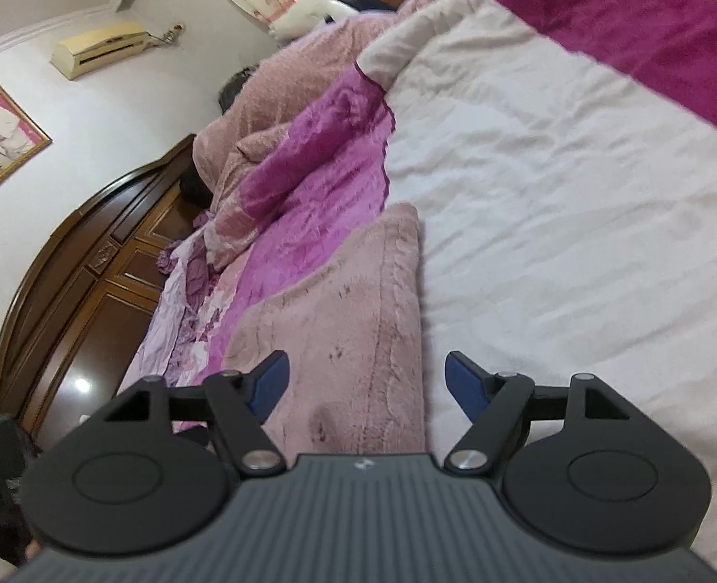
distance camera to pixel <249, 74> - 219.2 centimeters
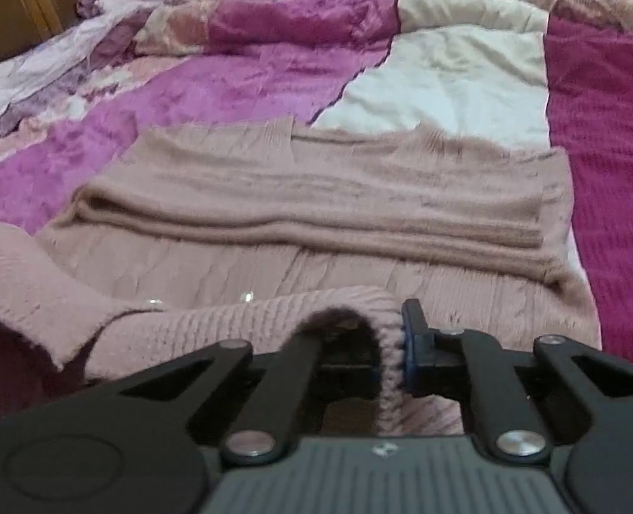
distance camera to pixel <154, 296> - 31.3 centimeters
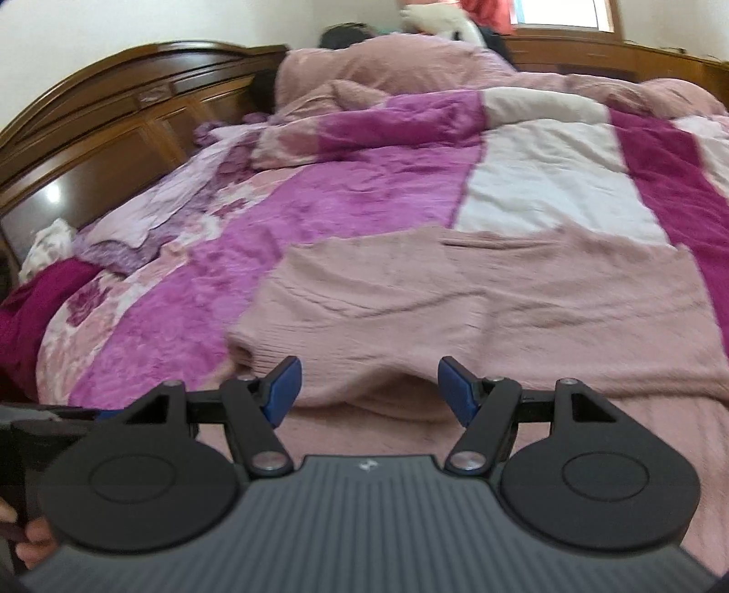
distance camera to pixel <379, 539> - 3.8 centimeters
